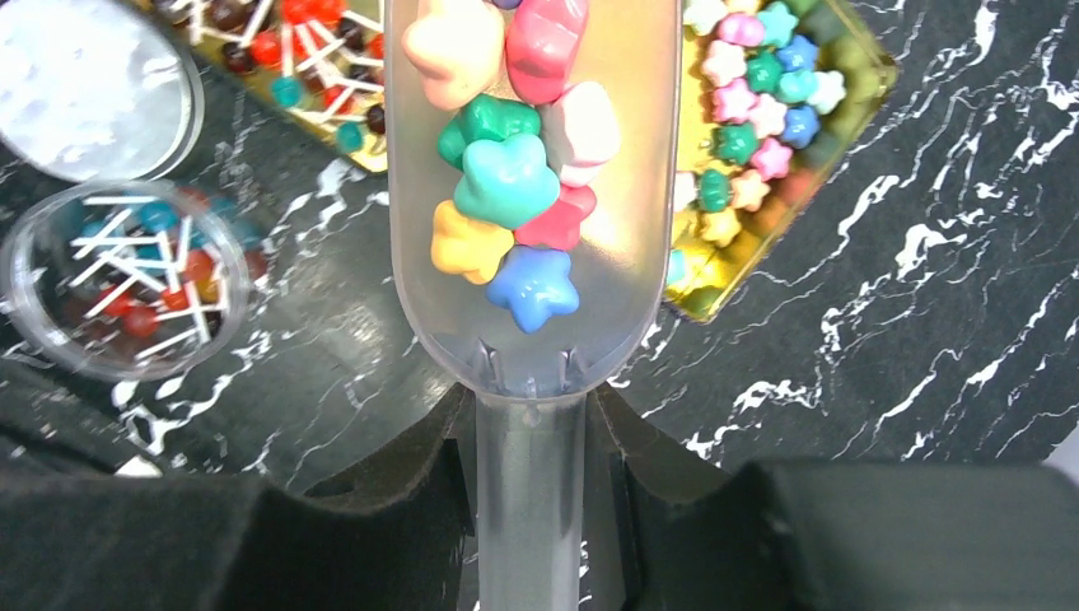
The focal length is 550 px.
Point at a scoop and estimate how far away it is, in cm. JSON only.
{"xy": [529, 374], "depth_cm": 11.7}
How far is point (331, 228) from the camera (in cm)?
28.9
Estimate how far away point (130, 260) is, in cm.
25.3
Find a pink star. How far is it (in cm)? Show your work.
Location: (732, 98)
Edge pixels: (734, 79), (734, 122)
Size in the image = 122 - 79 = 43 px
Real size ≈ 2.3 cm
Distance from the camera = focal length × real size / size in the image = 550 × 2.3 / 43 = 29.4 cm
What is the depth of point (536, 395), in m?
0.117
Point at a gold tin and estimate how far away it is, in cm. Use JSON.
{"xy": [834, 26], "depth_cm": 29.2}
